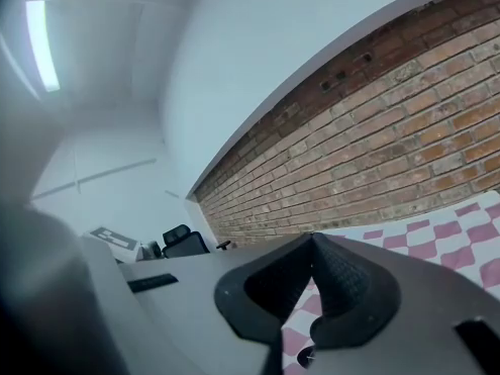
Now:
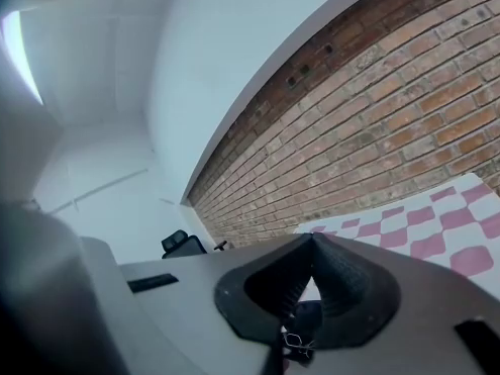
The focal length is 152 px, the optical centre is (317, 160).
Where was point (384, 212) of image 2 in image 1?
[409, 225]
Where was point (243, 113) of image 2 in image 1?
[269, 113]
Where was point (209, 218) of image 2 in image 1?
[215, 216]
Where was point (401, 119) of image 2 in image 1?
[434, 134]
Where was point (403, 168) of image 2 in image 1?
[431, 182]
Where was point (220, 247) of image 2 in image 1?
[223, 246]
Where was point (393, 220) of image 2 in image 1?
[419, 233]
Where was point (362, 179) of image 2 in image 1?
[389, 190]
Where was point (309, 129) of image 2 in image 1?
[339, 136]
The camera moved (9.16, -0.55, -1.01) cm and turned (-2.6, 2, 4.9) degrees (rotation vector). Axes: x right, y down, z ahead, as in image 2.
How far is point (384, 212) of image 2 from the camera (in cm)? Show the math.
In image 1: (409, 225)
Lens distortion: too large to triangulate
Estimated depth ≈ 51.7 cm
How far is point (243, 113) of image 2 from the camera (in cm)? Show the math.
In image 1: (269, 113)
Lens distortion: too large to triangulate
Estimated depth ≈ 75.2 cm
